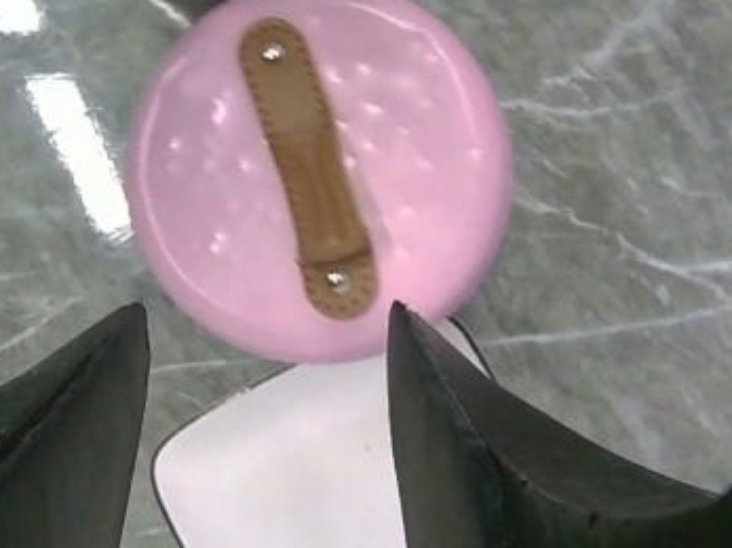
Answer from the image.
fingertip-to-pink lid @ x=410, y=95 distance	10 centimeters
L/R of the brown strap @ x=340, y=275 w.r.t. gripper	Right
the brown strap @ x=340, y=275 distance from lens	22 centimeters
